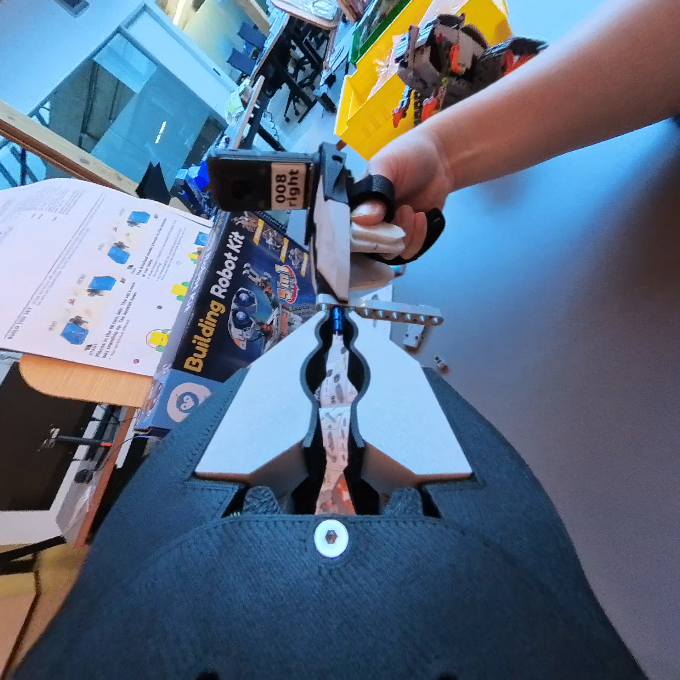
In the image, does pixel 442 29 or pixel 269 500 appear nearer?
pixel 269 500

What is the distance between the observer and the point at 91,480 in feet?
4.124

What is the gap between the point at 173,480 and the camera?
63 mm

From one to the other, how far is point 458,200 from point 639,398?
314mm

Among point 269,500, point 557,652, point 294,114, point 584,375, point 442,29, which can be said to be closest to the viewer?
point 557,652

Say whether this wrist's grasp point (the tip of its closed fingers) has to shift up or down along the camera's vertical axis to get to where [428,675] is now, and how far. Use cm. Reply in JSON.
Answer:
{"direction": "down", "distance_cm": 5.8}

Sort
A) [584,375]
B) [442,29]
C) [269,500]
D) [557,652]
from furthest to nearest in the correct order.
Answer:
[442,29] → [584,375] → [269,500] → [557,652]

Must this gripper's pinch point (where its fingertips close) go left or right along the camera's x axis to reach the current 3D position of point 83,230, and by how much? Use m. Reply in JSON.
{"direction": "left", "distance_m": 0.369}

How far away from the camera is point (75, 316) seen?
36.8 centimetres

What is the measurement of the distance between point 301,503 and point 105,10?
23.672 ft

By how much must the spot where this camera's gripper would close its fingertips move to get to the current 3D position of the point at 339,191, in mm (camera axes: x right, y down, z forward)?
(0, -77, 22)

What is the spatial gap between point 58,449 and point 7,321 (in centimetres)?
125.2

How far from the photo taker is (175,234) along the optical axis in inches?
18.74

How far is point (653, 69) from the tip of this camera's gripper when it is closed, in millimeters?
249

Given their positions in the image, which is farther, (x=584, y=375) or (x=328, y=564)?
(x=584, y=375)

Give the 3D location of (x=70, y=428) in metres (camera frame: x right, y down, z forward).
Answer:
(-1.157, 0.378, 1.224)

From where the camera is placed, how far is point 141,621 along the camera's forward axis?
0.136 feet

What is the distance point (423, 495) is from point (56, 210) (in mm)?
595

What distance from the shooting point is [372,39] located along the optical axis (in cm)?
64.6

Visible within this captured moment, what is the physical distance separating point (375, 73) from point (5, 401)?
1.675 meters

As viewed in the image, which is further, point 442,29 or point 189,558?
point 442,29

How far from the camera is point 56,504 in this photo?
2.652m

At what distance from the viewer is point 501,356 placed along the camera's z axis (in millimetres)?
287

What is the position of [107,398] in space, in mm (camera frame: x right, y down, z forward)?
(-288, 73, 354)

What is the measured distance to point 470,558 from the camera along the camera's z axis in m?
0.047

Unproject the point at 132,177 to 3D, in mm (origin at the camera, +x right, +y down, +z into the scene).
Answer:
(-2960, -2317, 4079)

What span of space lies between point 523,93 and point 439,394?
0.801 ft
